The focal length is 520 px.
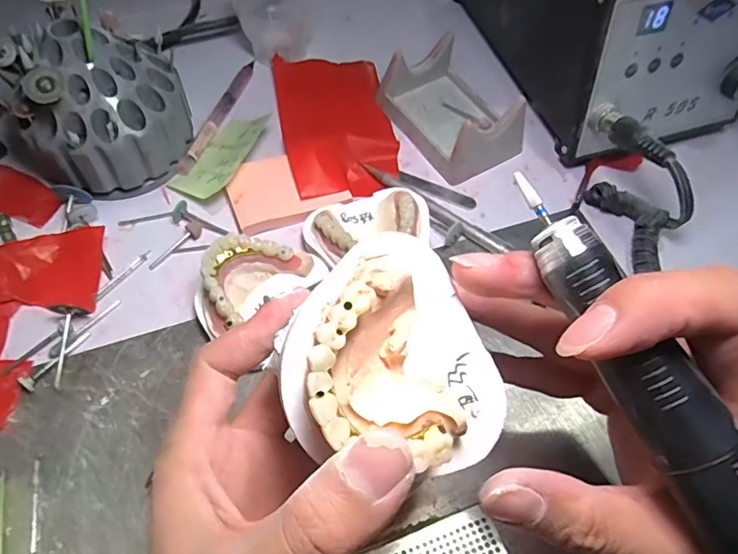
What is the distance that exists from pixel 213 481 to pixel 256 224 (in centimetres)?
20.0

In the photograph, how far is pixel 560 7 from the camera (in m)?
0.349

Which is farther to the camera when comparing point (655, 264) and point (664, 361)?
point (655, 264)

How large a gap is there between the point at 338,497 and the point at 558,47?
34.2 centimetres

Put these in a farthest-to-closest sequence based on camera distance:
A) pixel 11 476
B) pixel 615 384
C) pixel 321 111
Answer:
pixel 321 111, pixel 11 476, pixel 615 384

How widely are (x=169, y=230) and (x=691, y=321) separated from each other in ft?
0.968

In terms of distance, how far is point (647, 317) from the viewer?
12.7 centimetres

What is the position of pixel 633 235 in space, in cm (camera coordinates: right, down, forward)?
(17.4, -2.7, 34.6)

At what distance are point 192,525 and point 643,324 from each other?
134 mm

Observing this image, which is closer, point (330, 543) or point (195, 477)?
point (330, 543)

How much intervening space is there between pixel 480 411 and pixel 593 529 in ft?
0.151

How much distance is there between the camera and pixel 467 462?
0.546ft

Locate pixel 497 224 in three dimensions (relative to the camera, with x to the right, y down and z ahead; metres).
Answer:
(0.086, -0.035, 0.349)

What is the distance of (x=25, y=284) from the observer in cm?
30.2

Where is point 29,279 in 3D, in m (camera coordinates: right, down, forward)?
(-0.203, 0.002, 0.303)

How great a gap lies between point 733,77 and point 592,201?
0.131 m

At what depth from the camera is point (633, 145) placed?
32.4cm

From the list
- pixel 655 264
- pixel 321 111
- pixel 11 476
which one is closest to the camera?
pixel 11 476

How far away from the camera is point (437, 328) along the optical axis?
6.62 inches

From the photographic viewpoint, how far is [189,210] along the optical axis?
340mm

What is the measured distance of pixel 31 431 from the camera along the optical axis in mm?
262

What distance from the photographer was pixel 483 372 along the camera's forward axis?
0.567 feet

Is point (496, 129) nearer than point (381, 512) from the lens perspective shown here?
No
